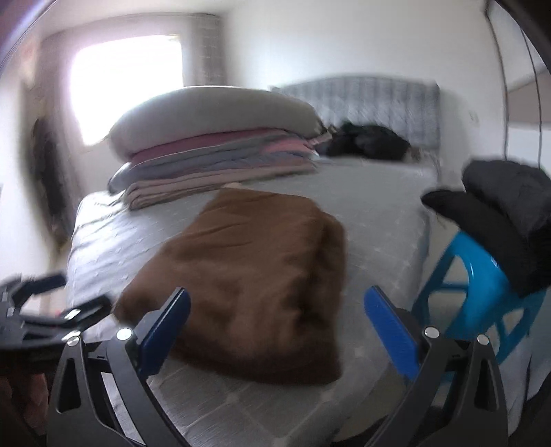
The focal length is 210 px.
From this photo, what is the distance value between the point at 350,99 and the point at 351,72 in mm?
292

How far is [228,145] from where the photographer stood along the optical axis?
30.88 inches

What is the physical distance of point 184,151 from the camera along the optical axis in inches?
28.81

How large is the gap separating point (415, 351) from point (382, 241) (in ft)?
1.40

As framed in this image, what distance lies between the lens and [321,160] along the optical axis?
1101mm

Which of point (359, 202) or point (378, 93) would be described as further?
point (378, 93)

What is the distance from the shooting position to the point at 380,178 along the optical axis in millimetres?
828

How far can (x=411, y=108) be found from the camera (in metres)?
1.29

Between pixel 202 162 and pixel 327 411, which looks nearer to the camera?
pixel 327 411

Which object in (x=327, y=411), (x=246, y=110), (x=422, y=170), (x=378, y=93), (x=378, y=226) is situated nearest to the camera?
(x=327, y=411)

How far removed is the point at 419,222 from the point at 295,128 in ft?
2.09

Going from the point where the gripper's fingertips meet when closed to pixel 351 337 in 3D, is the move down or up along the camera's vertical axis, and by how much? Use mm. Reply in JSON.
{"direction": "down", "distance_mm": 108}

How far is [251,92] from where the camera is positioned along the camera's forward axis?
738 millimetres

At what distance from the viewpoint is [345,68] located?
1476mm

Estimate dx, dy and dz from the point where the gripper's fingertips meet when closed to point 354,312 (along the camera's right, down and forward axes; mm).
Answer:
(115, 85, 161)

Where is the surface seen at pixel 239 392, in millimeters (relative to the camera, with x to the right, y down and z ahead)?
(-42, 183, 188)

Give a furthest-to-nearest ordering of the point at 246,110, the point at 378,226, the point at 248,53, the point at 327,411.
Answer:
the point at 248,53 → the point at 246,110 → the point at 378,226 → the point at 327,411

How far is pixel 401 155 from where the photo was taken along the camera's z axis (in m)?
1.12

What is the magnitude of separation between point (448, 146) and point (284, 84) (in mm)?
1801

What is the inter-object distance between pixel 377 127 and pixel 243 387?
1.56m

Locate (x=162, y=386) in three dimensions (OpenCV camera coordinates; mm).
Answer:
(-140, 190, 182)

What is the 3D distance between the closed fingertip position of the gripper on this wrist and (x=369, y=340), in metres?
0.20

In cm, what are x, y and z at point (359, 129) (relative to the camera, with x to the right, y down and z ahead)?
(55.0, -68.0, 124.0)

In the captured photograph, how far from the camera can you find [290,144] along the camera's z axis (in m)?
0.86

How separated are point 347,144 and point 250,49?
214.6 cm

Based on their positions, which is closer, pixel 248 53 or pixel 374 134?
pixel 374 134

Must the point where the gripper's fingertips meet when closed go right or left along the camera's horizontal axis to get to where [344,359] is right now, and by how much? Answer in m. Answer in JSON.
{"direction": "right", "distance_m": 0.084}
